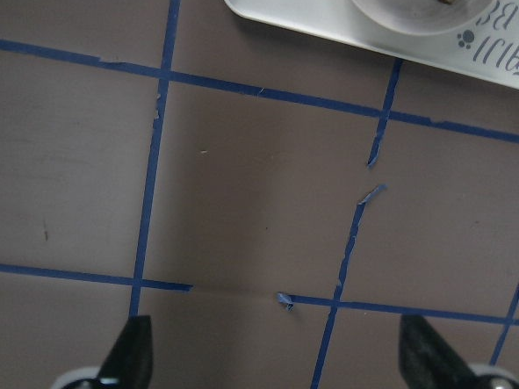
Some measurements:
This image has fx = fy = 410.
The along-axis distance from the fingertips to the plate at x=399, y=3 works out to 293 millimeters.
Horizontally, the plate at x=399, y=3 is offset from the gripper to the right.
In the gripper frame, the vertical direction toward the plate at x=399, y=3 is up.
